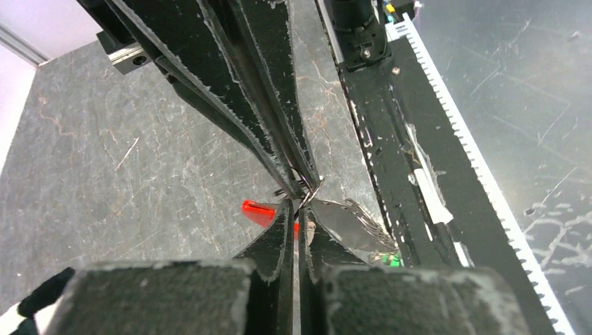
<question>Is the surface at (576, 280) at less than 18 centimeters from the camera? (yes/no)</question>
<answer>no</answer>
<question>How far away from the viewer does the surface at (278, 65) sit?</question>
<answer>9.7 centimeters</answer>
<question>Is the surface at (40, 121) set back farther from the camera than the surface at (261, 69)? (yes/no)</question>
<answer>yes</answer>
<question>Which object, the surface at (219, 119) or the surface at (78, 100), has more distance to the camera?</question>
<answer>the surface at (78, 100)</answer>
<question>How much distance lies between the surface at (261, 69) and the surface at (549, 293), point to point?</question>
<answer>34.8 centimeters</answer>
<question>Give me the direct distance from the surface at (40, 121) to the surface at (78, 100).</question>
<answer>9.7 centimeters</answer>
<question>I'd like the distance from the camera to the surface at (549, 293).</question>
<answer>28.5 centimeters</answer>
